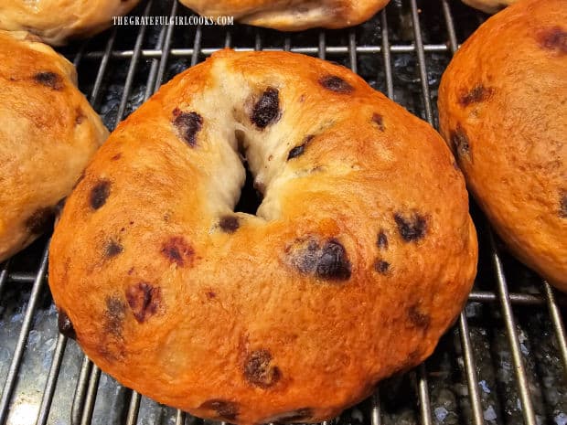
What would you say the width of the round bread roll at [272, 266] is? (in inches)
4.1 inches
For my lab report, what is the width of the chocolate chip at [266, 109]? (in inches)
0.3 inches
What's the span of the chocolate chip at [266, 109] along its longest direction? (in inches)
0.4 inches
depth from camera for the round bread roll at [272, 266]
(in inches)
7.1 inches
